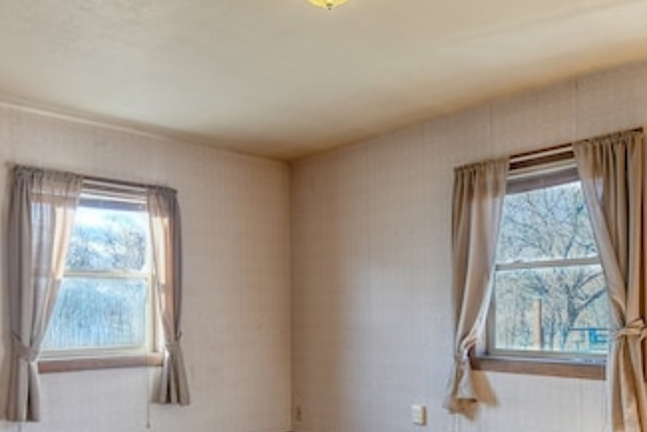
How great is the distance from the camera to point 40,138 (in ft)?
14.2

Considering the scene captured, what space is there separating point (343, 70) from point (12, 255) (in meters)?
2.46

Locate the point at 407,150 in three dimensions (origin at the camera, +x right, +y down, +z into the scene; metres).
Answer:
(0.64, -0.49, 4.80)

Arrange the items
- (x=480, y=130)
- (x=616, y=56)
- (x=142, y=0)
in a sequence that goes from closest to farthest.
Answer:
(x=142, y=0), (x=616, y=56), (x=480, y=130)

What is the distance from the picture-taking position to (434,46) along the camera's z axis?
339 centimetres

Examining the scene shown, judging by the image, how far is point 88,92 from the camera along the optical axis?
3.95m

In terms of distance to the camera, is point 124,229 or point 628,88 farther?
point 124,229

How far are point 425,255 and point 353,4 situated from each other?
2.16m

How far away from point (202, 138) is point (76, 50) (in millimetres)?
1715

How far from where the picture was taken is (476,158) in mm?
4308

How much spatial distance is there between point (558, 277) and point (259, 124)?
2384 millimetres

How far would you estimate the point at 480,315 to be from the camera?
405 centimetres

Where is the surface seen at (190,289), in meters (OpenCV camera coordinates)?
(-1.11, 0.62, 4.96)

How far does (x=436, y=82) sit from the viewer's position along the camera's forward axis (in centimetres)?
391

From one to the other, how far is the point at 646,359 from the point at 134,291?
3.55 m

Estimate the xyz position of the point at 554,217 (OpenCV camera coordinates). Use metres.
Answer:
(1.47, 0.03, 3.91)

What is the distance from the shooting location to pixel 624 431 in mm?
3249

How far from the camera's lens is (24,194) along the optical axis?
13.4 ft

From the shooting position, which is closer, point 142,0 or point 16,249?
point 142,0

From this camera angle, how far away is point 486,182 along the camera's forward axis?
414 cm

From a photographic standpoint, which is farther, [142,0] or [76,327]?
[76,327]

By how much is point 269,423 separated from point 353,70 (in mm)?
3238

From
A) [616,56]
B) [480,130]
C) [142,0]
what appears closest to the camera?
[142,0]
